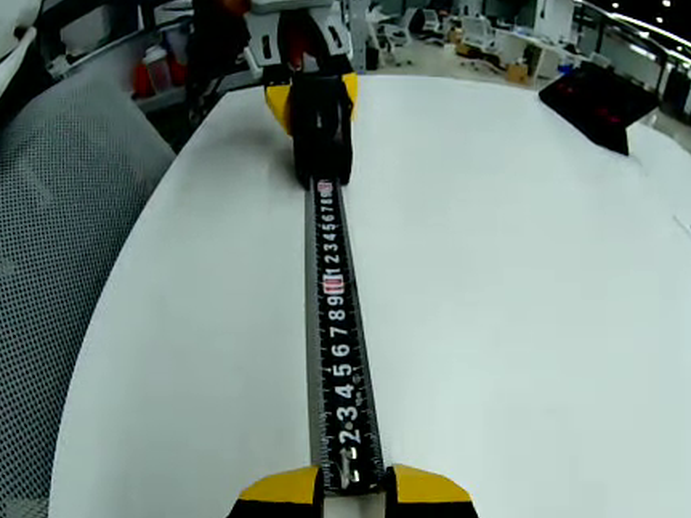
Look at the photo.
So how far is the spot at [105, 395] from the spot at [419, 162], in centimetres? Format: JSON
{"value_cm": 30.5}

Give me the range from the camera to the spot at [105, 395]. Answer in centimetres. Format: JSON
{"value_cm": 13.8}

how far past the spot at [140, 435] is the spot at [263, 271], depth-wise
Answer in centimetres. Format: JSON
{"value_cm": 7.8}

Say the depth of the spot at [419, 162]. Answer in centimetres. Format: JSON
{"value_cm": 30.6}

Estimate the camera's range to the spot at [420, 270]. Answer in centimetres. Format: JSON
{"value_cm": 19.9}

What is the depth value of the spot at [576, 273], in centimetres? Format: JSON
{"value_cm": 19.3}

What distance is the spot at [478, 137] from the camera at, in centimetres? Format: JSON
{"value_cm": 35.6}

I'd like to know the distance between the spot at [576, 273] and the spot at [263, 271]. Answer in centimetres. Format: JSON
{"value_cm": 20.6}

